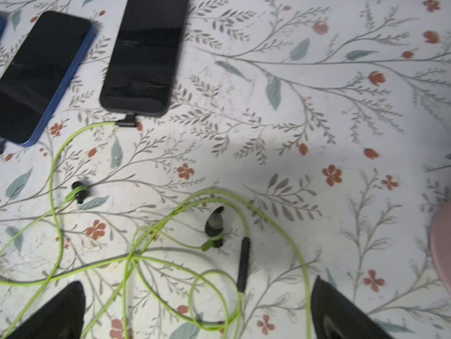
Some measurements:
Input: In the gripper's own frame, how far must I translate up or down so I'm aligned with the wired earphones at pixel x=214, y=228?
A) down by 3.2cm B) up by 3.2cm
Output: A
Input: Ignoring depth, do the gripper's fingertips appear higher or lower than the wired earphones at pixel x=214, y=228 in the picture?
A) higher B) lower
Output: B
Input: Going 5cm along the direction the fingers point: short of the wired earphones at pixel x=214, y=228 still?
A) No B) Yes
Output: B
